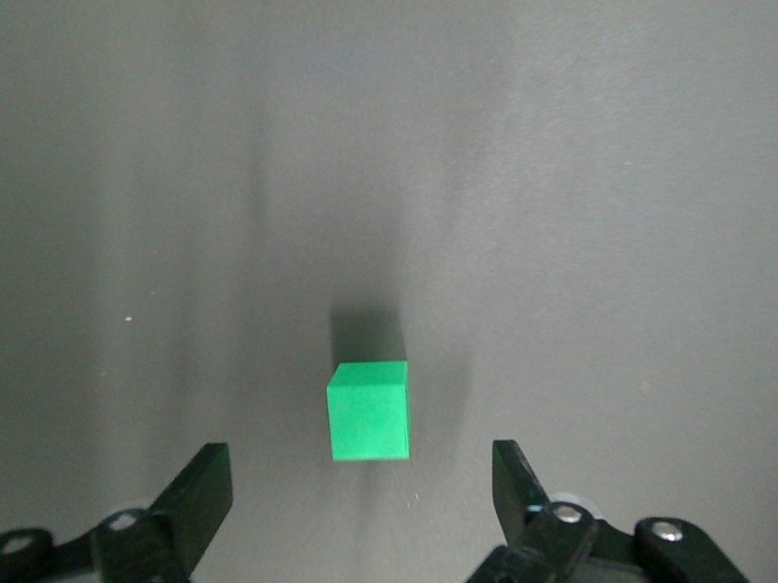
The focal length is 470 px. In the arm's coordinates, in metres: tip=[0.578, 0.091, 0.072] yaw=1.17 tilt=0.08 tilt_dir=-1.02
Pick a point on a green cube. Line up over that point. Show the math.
Green cube: pixel (370, 409)
Where the gripper would land: (372, 428)
Offset right in the picture ≈ -0.001 m
Offset up in the picture ≈ 0.007 m
Picture right, in the arm's axes = (cos(yaw), sin(yaw)) = (cos(1.17), sin(1.17)) = (0.390, 0.921)
Picture up, in the arm's axes = (-sin(yaw), cos(yaw)) = (-0.921, 0.390)
Move = offset right × picture right + offset up × picture up = -0.001 × (0.390, 0.921) + 0.007 × (-0.921, 0.390) = (-0.007, 0.002) m
Target = tip + move = (0.578, 0.091) + (-0.007, 0.002) = (0.571, 0.093) m
Distance to move = √((-0.007)² + 0.002²) = 0.007 m
Lined up to begin with (within 0.02 m)? 0.007 < 0.02, so yes
